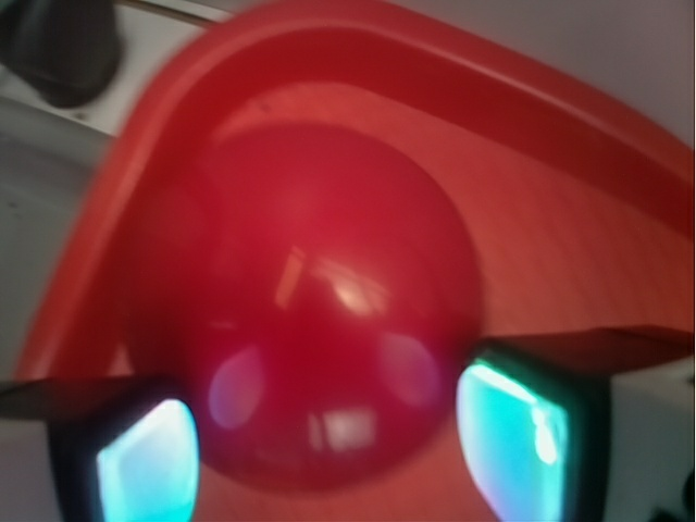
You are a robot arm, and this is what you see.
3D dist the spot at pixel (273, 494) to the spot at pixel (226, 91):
10.9 centimetres.
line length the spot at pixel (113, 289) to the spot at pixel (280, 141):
5.7 centimetres.
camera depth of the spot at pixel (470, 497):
9.3 centimetres.
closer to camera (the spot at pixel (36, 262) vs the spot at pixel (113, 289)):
The spot at pixel (113, 289).
